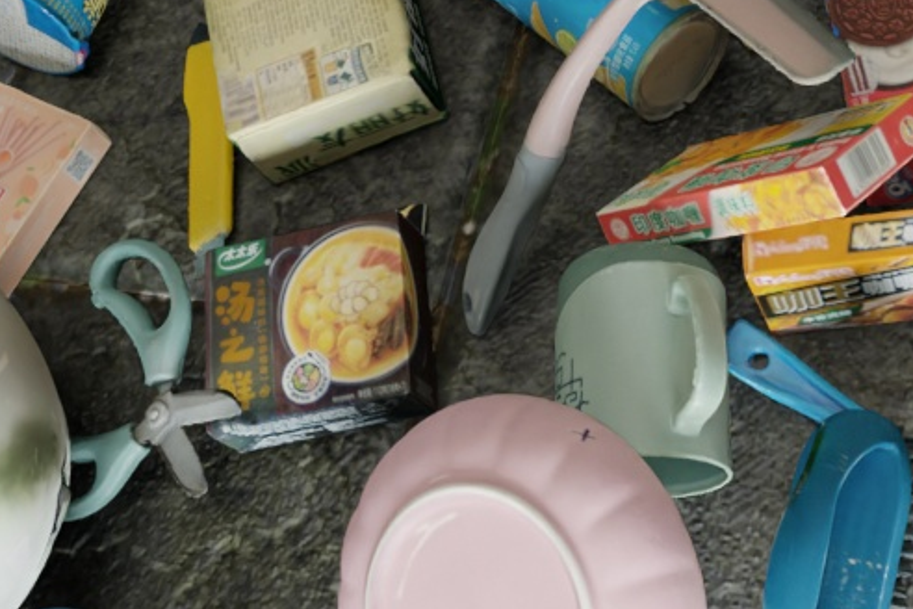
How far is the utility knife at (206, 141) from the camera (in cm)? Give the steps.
Edge pixels: (206, 28), (212, 251)
Physical span across the view: about 13.0 cm
Apparent span = sqrt((212 - 206)^2 + (251 - 28)^2) = 223 px
Focal length: about 1700 px
Distance = focal length * physical span / apparent span = 1700 * 13.0 / 223 = 99.1 cm
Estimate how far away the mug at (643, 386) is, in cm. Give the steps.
Edge pixels: (675, 244), (675, 497)
Physical span across the view: about 11.8 cm
Apparent span = 497 - 244 = 253 px
Distance = focal length * physical span / apparent span = 1700 * 11.8 / 253 = 79.3 cm
